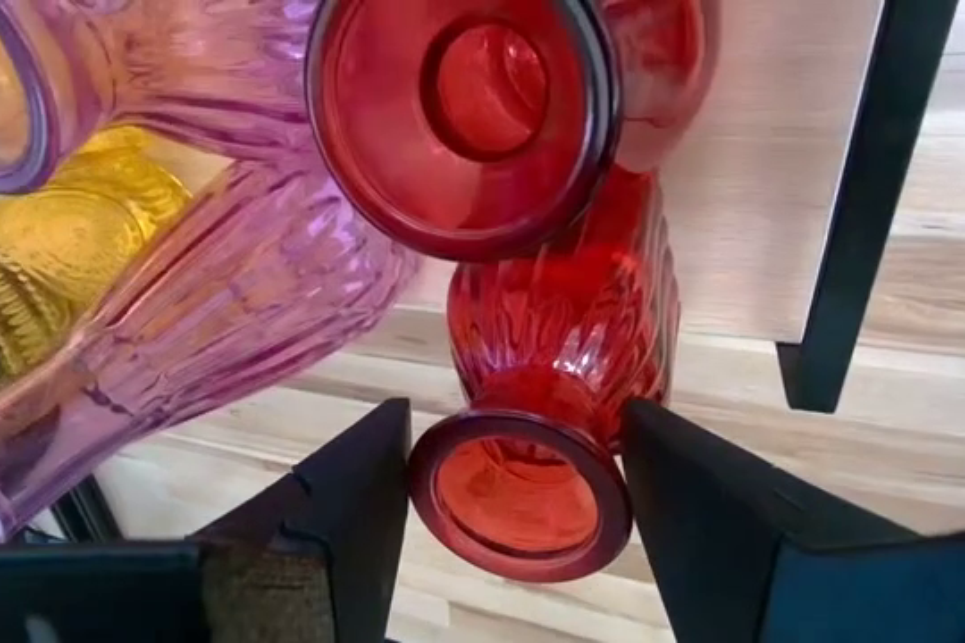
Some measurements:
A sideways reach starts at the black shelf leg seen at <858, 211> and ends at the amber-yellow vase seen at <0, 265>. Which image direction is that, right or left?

left

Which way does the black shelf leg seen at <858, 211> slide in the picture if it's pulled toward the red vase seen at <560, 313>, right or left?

left

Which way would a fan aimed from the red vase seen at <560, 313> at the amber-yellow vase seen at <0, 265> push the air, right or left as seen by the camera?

left

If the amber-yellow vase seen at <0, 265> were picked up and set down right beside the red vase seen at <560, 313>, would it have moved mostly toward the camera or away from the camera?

toward the camera

